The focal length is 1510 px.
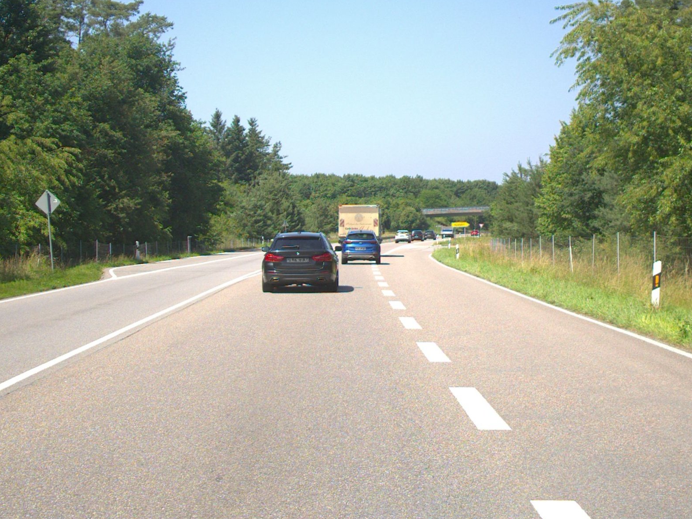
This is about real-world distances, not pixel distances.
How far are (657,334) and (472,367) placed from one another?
5993 mm

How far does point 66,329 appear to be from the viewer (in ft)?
73.5

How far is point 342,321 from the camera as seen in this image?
968 inches

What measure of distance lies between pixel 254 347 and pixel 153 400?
19.7 ft

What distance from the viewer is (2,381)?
14631 mm

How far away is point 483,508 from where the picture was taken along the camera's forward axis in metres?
8.18

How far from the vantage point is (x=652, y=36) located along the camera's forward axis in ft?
134

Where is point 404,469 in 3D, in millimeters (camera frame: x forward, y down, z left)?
(9587, 1328, -369)

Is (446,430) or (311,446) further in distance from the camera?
(446,430)

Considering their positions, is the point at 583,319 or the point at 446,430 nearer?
the point at 446,430

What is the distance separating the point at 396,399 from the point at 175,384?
7.86 ft

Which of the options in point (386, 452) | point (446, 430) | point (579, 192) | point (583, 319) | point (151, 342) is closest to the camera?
point (386, 452)

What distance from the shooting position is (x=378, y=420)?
11.8m

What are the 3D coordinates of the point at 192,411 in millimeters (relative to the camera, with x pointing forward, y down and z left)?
(12305, 1232, 1249)

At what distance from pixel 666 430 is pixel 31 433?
4.72 meters

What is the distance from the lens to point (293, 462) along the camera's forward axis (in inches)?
379

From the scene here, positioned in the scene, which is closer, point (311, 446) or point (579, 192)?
point (311, 446)

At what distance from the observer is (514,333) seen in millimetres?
21896

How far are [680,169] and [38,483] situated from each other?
1288 inches

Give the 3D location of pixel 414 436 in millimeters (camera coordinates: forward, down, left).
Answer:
(10896, 1271, -492)

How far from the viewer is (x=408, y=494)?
8.66 metres

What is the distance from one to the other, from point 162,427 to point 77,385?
129 inches

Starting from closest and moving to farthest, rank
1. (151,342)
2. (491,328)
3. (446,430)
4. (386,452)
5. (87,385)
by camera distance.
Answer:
(386,452) → (446,430) → (87,385) → (151,342) → (491,328)
